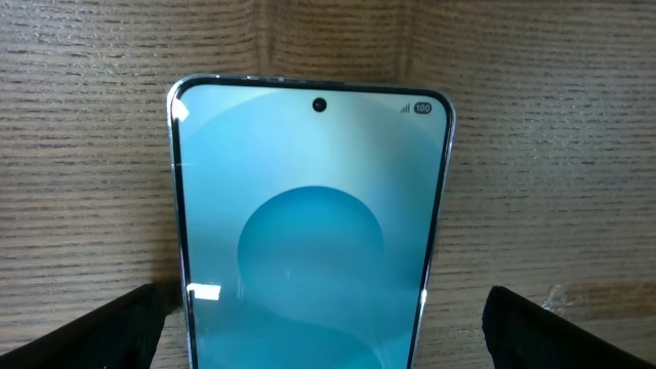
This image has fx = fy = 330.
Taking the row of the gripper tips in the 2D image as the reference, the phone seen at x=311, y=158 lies above it.
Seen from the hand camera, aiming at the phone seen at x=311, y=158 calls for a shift up.
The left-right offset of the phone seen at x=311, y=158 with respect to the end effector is 0.4cm to the left.
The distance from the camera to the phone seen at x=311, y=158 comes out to 8.4cm.
